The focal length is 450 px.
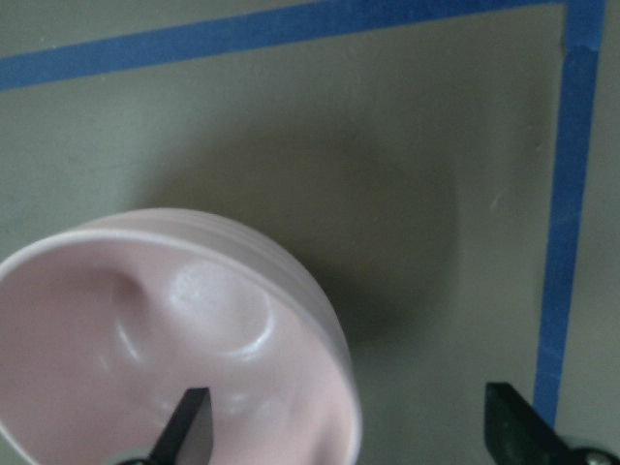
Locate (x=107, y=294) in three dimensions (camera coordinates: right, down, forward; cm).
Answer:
(-7.8, 2.3, 17.1)

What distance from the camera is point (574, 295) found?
159 mm

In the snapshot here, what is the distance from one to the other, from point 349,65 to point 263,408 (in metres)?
0.132

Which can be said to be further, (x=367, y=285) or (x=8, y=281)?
(x=367, y=285)

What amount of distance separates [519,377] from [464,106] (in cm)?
11.0

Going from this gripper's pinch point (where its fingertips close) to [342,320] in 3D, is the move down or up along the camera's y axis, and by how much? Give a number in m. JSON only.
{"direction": "up", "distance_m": 0.024}

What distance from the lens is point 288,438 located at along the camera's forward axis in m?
0.164

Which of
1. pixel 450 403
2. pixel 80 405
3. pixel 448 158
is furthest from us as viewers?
pixel 450 403

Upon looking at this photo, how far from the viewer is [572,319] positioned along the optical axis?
0.164 m

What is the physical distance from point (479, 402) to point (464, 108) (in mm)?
121

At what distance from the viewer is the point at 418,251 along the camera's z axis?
6.25 inches

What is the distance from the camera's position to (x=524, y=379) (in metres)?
0.178

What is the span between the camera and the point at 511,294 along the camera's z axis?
0.162 m

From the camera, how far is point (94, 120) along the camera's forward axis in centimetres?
15.2

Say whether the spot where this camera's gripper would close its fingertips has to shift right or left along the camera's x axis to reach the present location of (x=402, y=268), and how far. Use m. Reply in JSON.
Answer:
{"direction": "right", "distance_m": 0.021}

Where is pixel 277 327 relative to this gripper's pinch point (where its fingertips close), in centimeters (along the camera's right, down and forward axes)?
(-2.5, -2.3, 0.8)

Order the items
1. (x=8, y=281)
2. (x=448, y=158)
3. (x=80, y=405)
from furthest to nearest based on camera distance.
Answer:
(x=80, y=405), (x=448, y=158), (x=8, y=281)

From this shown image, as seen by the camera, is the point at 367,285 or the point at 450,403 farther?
the point at 450,403

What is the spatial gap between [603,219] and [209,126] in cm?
13.2

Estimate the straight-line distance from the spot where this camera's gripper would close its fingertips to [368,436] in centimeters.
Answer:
5.5

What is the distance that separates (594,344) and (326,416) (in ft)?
0.342

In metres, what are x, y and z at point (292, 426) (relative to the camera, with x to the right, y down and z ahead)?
(-0.007, 0.071, 0.165)

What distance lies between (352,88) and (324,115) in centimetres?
1.2

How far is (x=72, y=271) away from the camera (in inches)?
5.88

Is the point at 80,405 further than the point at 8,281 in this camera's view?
Yes

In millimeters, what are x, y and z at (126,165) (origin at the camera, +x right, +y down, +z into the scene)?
(-65, -24, 158)

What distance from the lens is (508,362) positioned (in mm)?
175
